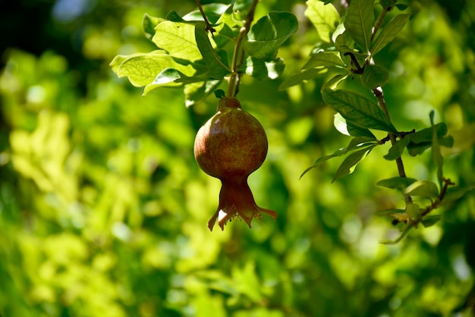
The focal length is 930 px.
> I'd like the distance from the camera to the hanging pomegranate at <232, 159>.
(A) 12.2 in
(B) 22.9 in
(B) 22.9 in
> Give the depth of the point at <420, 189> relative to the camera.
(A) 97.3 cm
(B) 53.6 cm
(B) 53.6 cm
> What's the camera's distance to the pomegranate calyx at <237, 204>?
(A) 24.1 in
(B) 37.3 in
(A) 24.1 in
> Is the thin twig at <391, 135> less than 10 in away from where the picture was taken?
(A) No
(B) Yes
(A) No
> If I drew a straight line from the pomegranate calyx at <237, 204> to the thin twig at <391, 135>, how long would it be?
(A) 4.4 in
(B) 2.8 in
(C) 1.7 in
(A) 4.4 in
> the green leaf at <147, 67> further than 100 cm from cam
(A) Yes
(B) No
(B) No
